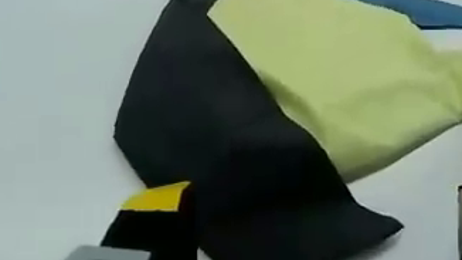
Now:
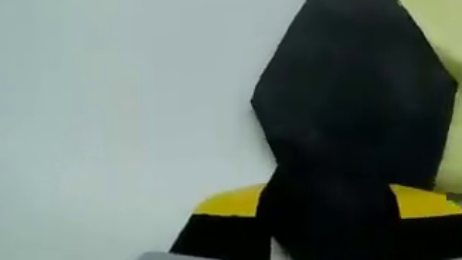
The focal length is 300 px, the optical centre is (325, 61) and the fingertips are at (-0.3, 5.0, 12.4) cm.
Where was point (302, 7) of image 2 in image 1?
[144, 49]
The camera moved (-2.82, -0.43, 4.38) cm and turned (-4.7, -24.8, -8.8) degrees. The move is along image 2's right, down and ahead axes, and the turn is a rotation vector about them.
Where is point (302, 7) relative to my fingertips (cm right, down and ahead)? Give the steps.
In image 1: (144, 49)
Lens distortion: too large to triangulate
Estimated depth ≈ 23.7 cm
Right of the camera = (x - centre x) × depth / focal length = (302 - 325) × 23.7 / 300 = -1.8 cm
Down from the camera = (y - centre y) × depth / focal length = (7 - 61) × 23.7 / 300 = -4.3 cm
Offset = (right, down, depth) - fingertips = (-1.8, -4.3, 23.7) - (-0.3, 5.0, 12.4) = (-1.5, -9.3, 11.3) cm
Would the fingertips close on that exact spot? no
